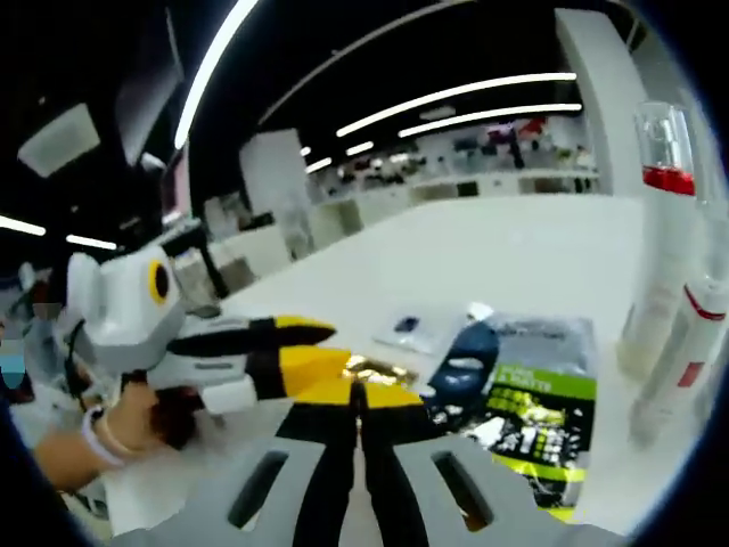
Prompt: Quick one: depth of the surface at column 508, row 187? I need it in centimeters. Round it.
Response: Its depth is about 175 cm.

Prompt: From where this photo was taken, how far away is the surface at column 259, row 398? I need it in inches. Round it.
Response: It's about 5 in away.

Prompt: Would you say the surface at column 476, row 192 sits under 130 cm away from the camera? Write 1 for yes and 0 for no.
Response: 0

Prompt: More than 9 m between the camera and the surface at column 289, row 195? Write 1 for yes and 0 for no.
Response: 0

